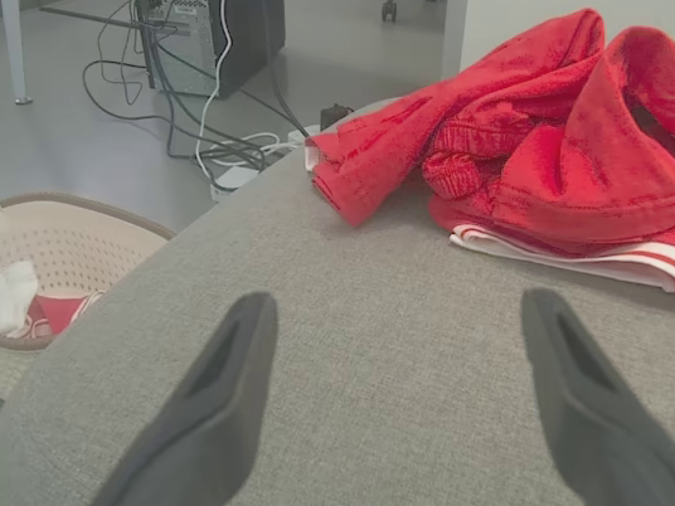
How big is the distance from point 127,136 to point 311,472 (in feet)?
4.51

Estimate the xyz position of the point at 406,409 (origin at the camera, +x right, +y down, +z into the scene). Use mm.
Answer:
(30, 68, 265)

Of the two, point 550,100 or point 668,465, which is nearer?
point 668,465

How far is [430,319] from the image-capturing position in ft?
1.00

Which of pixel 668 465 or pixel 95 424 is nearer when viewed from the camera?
pixel 668 465

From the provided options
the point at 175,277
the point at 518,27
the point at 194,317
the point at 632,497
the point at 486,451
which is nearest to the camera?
the point at 632,497

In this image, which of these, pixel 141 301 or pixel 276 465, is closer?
pixel 276 465

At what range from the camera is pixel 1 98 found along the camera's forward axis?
66.75 inches

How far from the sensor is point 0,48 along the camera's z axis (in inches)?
81.14

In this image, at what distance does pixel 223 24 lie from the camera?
156.3 cm

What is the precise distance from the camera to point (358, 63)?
2.01 meters

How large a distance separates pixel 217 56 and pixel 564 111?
4.438 ft

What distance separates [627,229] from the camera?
28.8cm

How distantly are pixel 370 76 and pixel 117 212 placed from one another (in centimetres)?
123.7

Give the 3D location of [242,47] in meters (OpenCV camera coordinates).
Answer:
(-0.251, -0.551, 1.705)

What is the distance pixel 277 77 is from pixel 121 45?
22.25 inches

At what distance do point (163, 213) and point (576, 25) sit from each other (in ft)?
3.21

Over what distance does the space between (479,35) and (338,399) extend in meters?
0.74

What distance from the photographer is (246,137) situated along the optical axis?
4.735 ft

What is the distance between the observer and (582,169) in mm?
297

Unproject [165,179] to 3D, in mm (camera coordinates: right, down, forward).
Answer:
(-349, -150, 1318)

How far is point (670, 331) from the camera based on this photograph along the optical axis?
0.930ft

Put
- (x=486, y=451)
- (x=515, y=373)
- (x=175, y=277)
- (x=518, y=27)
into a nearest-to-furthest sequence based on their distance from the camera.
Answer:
(x=486, y=451) → (x=515, y=373) → (x=175, y=277) → (x=518, y=27)
